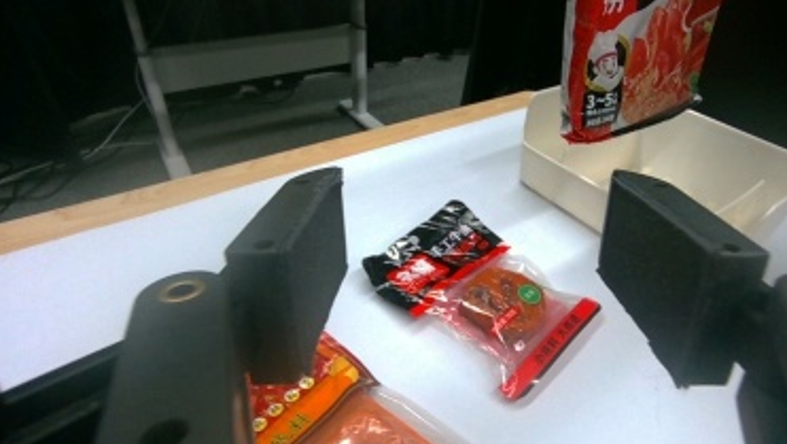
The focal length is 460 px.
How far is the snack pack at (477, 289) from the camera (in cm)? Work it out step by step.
Actual span ≈ 15.3 cm
Endpoints: (409, 234), (559, 356)
Apparent span = sqrt((559 - 409)^2 + (356 - 234)^2) = 193 px
Depth = focal length * actual span / apparent span = 460 * 15.3 / 193 = 36.5 cm
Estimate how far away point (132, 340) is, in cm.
6.0
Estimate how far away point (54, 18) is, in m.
1.480
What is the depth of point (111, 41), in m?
1.613
